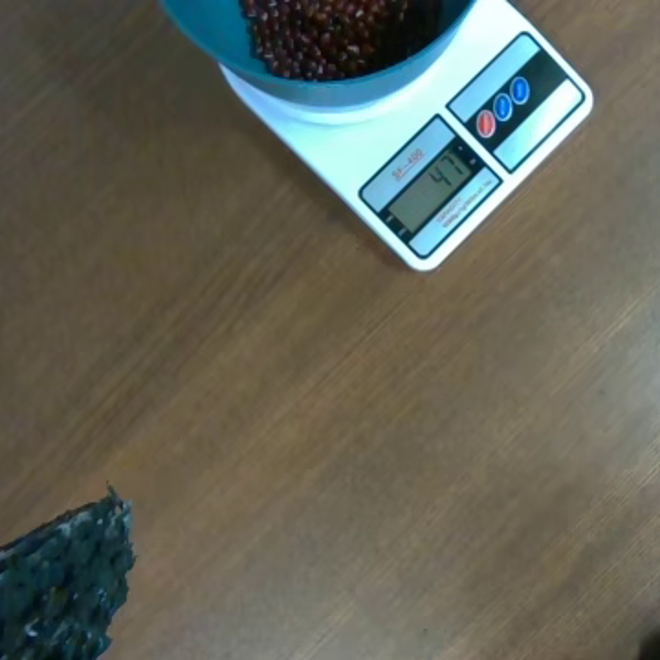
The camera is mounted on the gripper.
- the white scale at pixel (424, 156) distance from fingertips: 287 millimetres.
